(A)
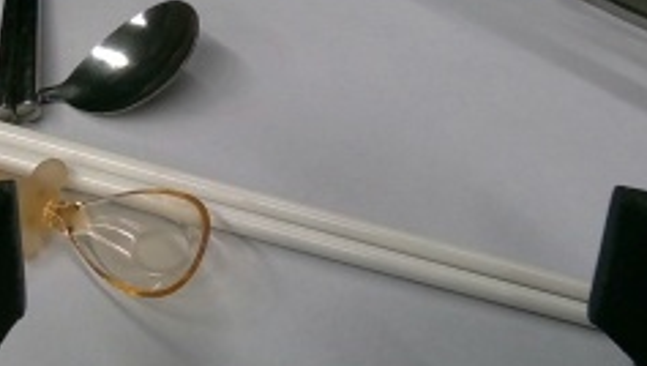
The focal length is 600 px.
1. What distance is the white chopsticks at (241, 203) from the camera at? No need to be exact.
Its depth is about 15 centimetres.
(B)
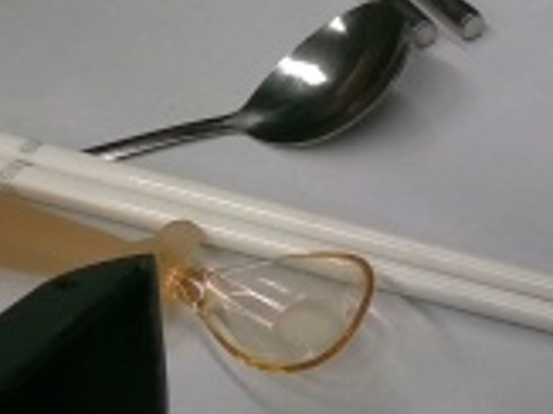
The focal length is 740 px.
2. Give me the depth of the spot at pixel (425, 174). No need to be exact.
About 17 centimetres from the camera.
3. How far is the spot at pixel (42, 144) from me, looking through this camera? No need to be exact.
Estimated at 21 centimetres.
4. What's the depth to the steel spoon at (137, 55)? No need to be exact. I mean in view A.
The camera is 18 centimetres from the steel spoon at (137, 55).
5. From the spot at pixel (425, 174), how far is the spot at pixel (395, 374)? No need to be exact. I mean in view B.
5 centimetres
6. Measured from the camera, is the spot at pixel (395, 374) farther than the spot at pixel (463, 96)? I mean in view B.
Nope.
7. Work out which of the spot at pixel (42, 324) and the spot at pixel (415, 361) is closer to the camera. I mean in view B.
The spot at pixel (42, 324).
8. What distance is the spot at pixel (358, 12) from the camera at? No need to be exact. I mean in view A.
20 centimetres from the camera.
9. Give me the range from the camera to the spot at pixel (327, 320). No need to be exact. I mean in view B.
It's about 15 centimetres away.
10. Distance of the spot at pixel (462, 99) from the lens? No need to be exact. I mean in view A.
Approximately 18 centimetres.
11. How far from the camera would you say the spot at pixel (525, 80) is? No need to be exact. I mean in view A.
Estimated at 18 centimetres.
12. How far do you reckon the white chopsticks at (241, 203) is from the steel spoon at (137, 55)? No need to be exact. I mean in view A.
It comes to 6 centimetres.
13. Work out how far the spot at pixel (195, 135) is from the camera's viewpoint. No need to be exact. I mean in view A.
Around 17 centimetres.
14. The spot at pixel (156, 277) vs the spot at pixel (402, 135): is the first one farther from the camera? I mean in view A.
Nope.
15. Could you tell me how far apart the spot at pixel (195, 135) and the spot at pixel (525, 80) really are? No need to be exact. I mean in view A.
About 10 centimetres.
